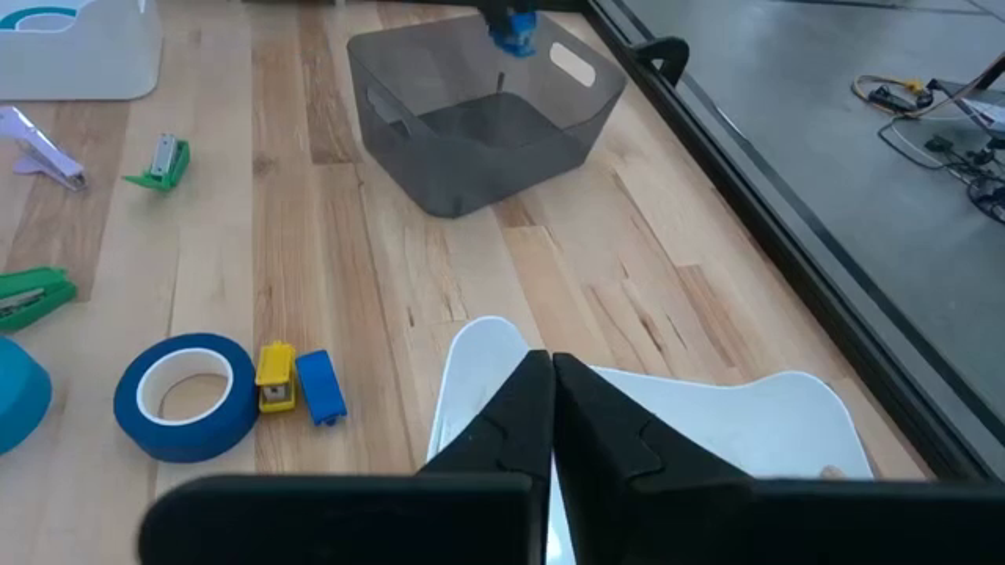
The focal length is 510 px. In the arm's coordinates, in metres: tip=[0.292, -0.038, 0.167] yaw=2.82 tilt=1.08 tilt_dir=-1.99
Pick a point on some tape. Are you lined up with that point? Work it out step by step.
Tape: at (190, 440)
Where the gripper would land if it went straight down: below the image
Offset right in the image ≈ -0.130 m
Offset up in the image ≈ 0.042 m
Image right, in the arm's axes = (cos(yaw), sin(yaw)) = (cos(2.82), sin(2.82)) = (-0.949, 0.316)
Image up, in the arm's axes = (-sin(yaw), cos(yaw)) = (-0.316, -0.949)
Move = offset right × image right + offset up × image up = -0.130 × (-0.949, 0.316) + 0.042 × (-0.316, -0.949) = (0.110, -0.081) m
Goal = tip + move = (0.292, -0.038) + (0.110, -0.081) = (0.402, -0.119) m
Length of the move = √(0.110² + (-0.081)²) = 0.137 m
Lined up (within 0.02 m)? 0.137 ≥ 0.02, so no
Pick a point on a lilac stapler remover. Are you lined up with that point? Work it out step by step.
Lilac stapler remover: at (43, 159)
Where the gripper would land if it went straight down: below the image
Offset right in the image ≈ -0.290 m
Offset up in the image ≈ 0.221 m
Image right, in the arm's axes = (cos(yaw), sin(yaw)) = (cos(2.82), sin(2.82)) = (-0.949, 0.316)
Image up, in the arm's axes = (-sin(yaw), cos(yaw)) = (-0.316, -0.949)
Move = offset right × image right + offset up × image up = -0.290 × (-0.949, 0.316) + 0.221 × (-0.316, -0.949) = (0.205, -0.301) m
Goal = tip + move = (0.292, -0.038) + (0.205, -0.301) = (0.497, -0.339) m
Length of the move = √(0.205² + (-0.301)²) = 0.364 m
Lined up (within 0.02 m)? 0.364 ≥ 0.02, so no
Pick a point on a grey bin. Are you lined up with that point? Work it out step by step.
Grey bin: at (482, 120)
Where the gripper would land if it went straight down: below the image
Offset right in the image ≈ 0.001 m
Offset up in the image ≈ 0.374 m
Image right, in the arm's axes = (cos(yaw), sin(yaw)) = (cos(2.82), sin(2.82)) = (-0.949, 0.316)
Image up, in the arm's axes = (-sin(yaw), cos(yaw)) = (-0.316, -0.949)
Move = offset right × image right + offset up × image up = 0.001 × (-0.949, 0.316) + 0.374 × (-0.316, -0.949) = (-0.119, -0.355) m
Goal = tip + move = (0.292, -0.038) + (-0.119, -0.355) = (0.173, -0.393) m
Length of the move = √((-0.119)² + (-0.355)²) = 0.374 m
Lined up (within 0.02 m)? 0.374 ≥ 0.02, so no
